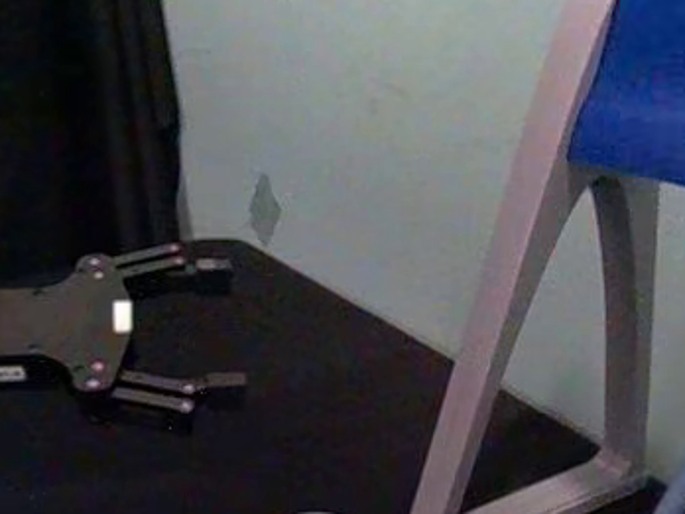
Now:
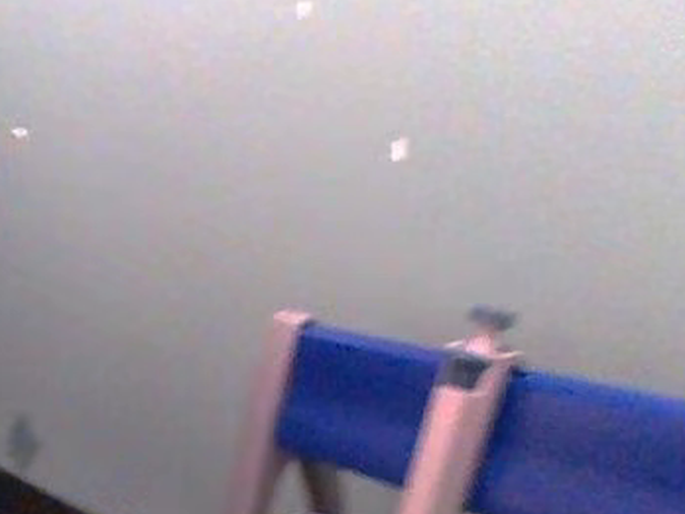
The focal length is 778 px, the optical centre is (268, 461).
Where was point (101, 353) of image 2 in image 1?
[351, 92]
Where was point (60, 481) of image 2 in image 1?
[300, 254]
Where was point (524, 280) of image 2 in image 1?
out of view
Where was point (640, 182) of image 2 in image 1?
out of view
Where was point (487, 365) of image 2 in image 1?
out of view
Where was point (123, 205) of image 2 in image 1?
out of view
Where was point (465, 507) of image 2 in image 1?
out of view
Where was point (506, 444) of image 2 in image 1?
out of view
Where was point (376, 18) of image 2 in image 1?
out of view
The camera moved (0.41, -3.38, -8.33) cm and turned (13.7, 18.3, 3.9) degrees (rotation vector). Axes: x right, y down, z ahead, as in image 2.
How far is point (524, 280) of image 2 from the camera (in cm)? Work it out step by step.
Match in image 1: out of view, so can't triangulate
Estimated depth: about 43.0 cm
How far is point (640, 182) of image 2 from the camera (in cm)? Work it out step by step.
Match in image 1: out of view, so can't triangulate
Estimated depth: about 37.8 cm
